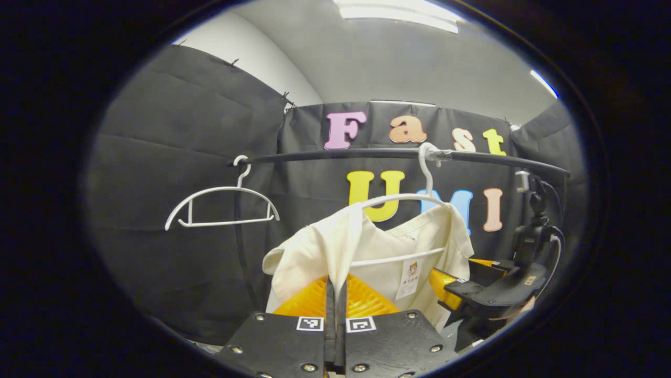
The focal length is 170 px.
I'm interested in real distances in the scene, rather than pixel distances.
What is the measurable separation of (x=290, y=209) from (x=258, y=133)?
0.64m

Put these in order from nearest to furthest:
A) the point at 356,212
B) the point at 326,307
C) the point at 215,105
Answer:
the point at 326,307 → the point at 356,212 → the point at 215,105

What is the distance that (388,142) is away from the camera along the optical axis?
0.99 metres

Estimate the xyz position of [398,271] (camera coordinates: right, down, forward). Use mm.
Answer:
(98, 139, 219)

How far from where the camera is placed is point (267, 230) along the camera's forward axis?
1.03 metres

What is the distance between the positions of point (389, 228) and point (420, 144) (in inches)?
23.61

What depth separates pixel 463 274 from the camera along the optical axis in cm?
19.7

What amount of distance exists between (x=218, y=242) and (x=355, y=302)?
90.8 centimetres

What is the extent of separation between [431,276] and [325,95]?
10.414 feet

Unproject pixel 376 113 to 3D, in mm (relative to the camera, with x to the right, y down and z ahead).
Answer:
(296, -645, 1061)

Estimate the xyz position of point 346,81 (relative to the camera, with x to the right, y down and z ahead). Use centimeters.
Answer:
(17.4, -195.0, 207.8)

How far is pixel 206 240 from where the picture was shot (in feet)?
2.07

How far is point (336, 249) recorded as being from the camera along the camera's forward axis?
0.480ft

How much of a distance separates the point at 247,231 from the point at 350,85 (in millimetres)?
2645

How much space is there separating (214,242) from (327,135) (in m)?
1.07

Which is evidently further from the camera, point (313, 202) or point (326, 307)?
point (313, 202)

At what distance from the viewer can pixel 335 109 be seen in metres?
1.17

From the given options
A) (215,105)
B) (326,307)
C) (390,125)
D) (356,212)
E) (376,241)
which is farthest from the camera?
(390,125)

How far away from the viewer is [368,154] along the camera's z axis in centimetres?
28.0

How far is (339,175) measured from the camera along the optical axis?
3.338 ft

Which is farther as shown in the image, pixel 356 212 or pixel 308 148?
pixel 308 148

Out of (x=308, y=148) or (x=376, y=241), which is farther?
(x=308, y=148)

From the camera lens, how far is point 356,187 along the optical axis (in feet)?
3.20
